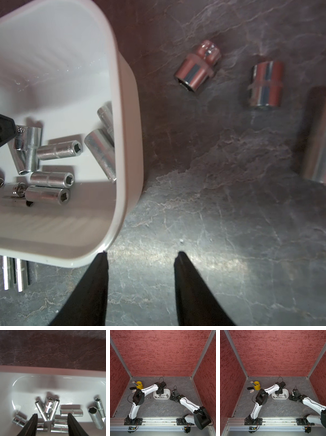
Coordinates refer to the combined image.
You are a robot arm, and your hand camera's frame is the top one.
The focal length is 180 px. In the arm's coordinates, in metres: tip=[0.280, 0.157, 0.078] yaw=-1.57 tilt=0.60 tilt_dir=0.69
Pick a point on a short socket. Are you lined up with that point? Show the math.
Short socket: pixel (24, 138)
Spot straight below the gripper: (171, 222)
Offset right in the image ≈ -0.164 m
Offset up in the image ≈ 0.071 m
Image right, in the arm's axes = (cos(yaw), sin(yaw)) = (cos(-1.57), sin(-1.57)) = (0.001, -1.000)
Image up, in the arm's axes = (-sin(yaw), cos(yaw)) = (1.000, 0.001)
Move = offset right × image right + offset up × image up = -0.164 × (0.001, -1.000) + 0.071 × (1.000, 0.001) = (0.071, 0.164) m
Goal = tip + move = (0.280, 0.157) + (0.071, 0.164) = (0.351, 0.321) m
Length of the move = √(0.071² + 0.164²) = 0.179 m
Lined up (within 0.02 m)? 0.179 ≥ 0.02, so no
